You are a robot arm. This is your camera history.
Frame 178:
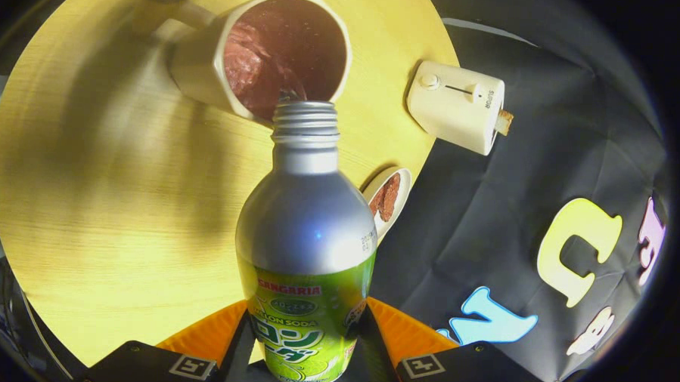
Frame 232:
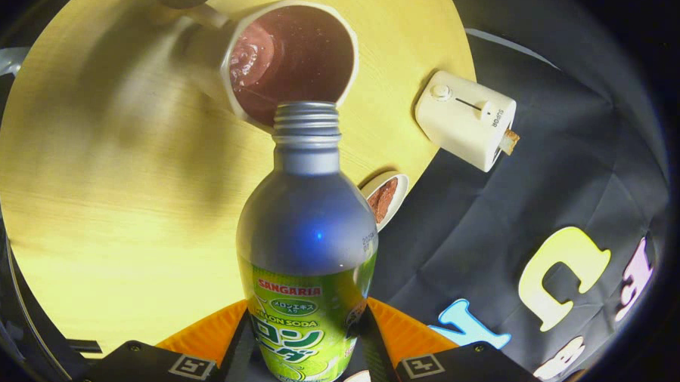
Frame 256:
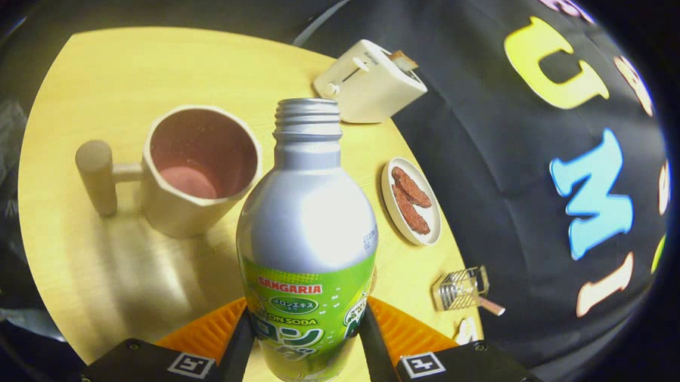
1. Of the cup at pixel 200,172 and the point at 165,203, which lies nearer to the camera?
the point at 165,203
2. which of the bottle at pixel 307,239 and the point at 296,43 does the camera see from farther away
the point at 296,43
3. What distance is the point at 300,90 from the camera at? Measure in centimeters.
45.6cm
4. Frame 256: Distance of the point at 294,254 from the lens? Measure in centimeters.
8.2cm
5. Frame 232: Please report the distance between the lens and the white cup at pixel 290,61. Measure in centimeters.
16.3cm
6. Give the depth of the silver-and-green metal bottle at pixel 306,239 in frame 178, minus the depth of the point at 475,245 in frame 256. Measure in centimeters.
-55.6cm
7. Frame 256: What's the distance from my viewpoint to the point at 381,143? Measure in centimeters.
54.3cm
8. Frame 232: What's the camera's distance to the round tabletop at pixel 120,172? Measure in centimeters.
16.4cm
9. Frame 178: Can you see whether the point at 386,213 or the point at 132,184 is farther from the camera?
the point at 386,213
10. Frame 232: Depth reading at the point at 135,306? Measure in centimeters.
24.5cm
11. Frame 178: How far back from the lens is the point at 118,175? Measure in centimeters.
15.2cm
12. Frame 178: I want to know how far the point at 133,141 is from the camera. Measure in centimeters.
15.2cm
